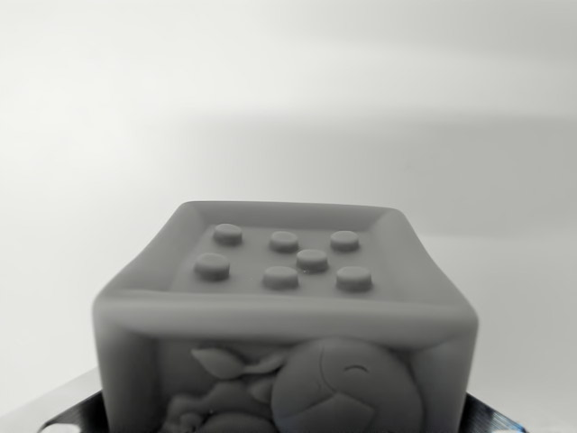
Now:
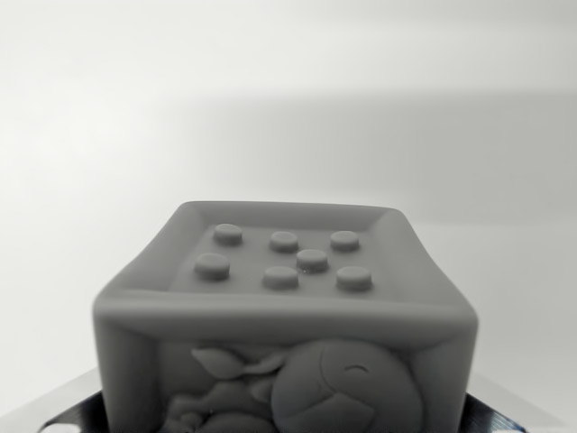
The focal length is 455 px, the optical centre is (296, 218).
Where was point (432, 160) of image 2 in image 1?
[533, 123]
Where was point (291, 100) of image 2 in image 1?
[402, 51]
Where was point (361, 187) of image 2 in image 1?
[459, 146]
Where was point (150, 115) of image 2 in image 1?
[258, 55]
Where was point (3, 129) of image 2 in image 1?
[107, 56]
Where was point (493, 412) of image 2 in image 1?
on the gripper
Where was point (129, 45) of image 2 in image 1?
out of view
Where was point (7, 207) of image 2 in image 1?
[101, 139]
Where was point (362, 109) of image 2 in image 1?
[472, 66]
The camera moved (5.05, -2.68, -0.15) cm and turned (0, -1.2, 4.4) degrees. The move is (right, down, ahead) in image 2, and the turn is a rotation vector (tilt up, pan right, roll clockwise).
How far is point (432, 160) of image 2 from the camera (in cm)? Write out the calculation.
Same point in image 1: (533, 123)
Lens distortion: small
Without the rotation = (533, 123) rotated by (0, 1.2, -4.4) degrees = (537, 103)
Shift in x = 537 - 432 = 105 px
Pixels from centre = 537 - 296 = 241 px
Depth = (focal length * move right - pixels from centre * move ahead) / shift = (455 * 5.05 - 241 * (-0.15)) / 105 = (2297.75 - (-36.15)) / 105 = 2333.9 / 105 = 22.2 cm
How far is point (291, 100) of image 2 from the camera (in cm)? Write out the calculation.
Same point in image 1: (402, 51)
Lens distortion: small
Without the rotation = (402, 51) rotated by (0, 1.2, -4.4) degrees = (399, 42)
Shift in x = 399 - 291 = 108 px
Pixels from centre = 399 - 296 = 103 px
Depth = (focal length * move right - pixels from centre * move ahead) / shift = (455 * 5.05 - 103 * (-0.15)) / 108 = (2297.75 - (-15.45)) / 108 = 2313.2 / 108 = 21.4 cm
